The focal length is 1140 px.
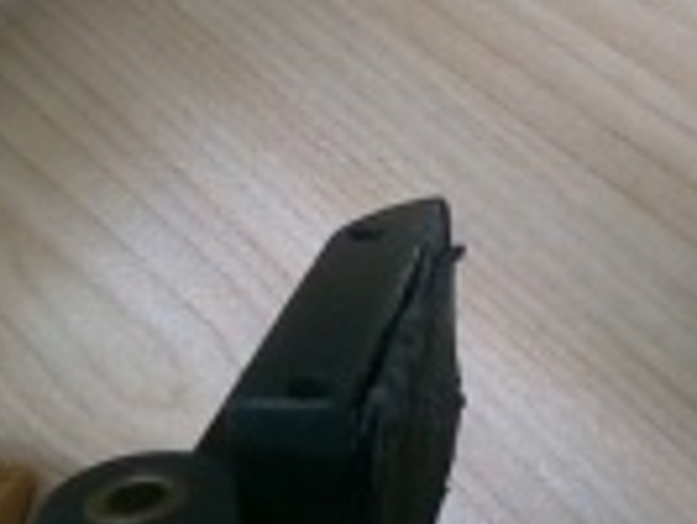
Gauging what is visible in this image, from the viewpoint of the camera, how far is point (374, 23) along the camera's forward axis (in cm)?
15.3

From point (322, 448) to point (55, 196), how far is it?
0.343 feet

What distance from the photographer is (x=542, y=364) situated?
0.146 m

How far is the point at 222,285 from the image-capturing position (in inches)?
6.29

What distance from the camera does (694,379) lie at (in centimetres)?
14.0

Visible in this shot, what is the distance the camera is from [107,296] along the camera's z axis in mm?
165

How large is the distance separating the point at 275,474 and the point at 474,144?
8.4 cm

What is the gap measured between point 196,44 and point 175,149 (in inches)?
0.57

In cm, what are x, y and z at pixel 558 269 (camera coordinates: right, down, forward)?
(2.7, 0.1, 14.5)

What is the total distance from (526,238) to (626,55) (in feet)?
0.089

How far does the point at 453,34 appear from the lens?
15.0 centimetres

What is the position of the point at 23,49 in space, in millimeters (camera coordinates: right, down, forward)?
(-43, -30, 169)

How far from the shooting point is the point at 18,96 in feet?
0.556

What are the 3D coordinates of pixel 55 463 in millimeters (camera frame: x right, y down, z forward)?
(-38, 27, 167)

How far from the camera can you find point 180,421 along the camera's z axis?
16.1 centimetres

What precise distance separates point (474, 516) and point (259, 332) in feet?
0.122

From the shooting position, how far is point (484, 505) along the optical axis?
148mm
